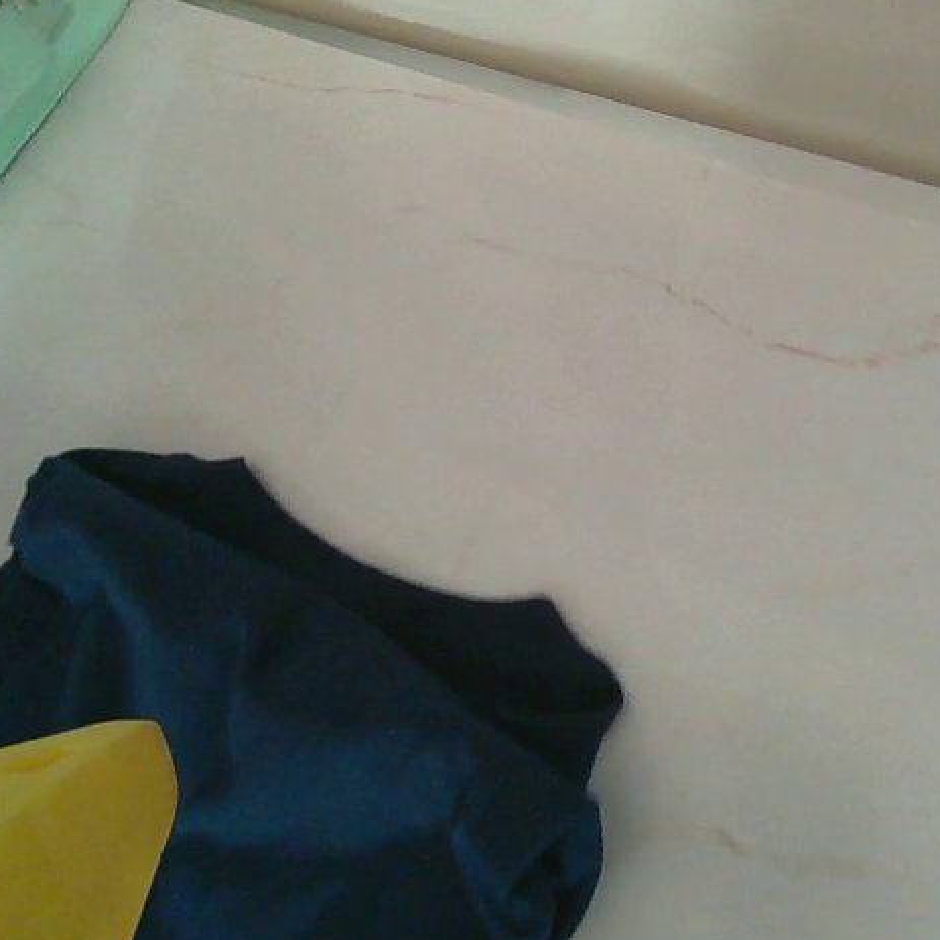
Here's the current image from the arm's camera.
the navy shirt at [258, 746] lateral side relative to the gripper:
left
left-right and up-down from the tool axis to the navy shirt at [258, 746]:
0.103 metres to the left and 0.129 metres down
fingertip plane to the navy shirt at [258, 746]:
0.129 metres
